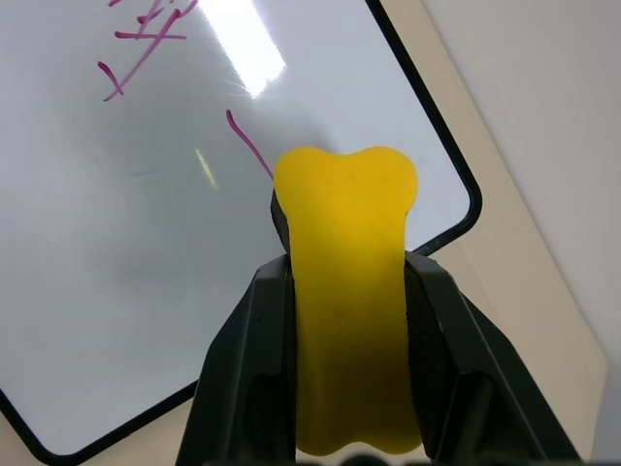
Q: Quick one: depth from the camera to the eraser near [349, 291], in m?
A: roughly 0.079 m
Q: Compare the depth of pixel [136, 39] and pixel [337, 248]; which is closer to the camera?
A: pixel [337, 248]
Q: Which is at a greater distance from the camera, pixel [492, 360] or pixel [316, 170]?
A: pixel [316, 170]
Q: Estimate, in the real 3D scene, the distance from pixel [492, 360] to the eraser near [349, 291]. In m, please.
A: roughly 0.029 m
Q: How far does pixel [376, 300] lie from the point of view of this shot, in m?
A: roughly 0.080 m
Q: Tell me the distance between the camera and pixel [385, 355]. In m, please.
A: roughly 0.078 m
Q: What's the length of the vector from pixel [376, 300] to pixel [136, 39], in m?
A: roughly 0.142 m
